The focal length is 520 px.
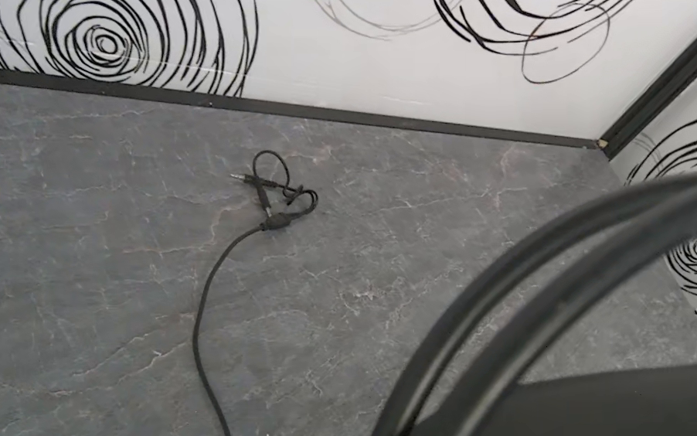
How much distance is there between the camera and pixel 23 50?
21.09 inches

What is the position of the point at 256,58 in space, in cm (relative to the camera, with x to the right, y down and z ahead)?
(-10.3, -16.5, 61.0)

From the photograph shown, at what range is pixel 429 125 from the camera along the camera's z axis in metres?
0.722

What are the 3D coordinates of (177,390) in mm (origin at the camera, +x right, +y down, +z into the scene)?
(-133, 127, 395)

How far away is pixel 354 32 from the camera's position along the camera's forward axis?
0.617 metres

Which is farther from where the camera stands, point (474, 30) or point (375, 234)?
point (474, 30)

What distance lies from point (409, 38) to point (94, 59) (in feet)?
1.144

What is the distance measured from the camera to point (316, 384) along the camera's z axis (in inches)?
17.23

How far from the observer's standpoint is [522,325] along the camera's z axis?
7.1 centimetres

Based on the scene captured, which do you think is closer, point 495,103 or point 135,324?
point 135,324

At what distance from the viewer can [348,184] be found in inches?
23.17

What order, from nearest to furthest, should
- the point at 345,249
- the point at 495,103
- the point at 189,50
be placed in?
1. the point at 345,249
2. the point at 189,50
3. the point at 495,103

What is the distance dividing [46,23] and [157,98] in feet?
0.376

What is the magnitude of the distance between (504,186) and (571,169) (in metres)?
0.154

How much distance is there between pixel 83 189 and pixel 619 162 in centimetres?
81.3

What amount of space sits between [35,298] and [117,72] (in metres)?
0.270

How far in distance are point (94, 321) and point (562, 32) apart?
0.631m

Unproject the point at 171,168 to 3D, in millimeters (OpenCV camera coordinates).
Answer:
(-172, -42, 515)

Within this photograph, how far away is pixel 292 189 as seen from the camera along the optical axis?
21.56 inches

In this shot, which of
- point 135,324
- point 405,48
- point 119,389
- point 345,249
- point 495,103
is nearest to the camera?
point 119,389

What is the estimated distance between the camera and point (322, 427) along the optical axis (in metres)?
0.417

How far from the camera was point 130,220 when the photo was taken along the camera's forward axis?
0.466 metres
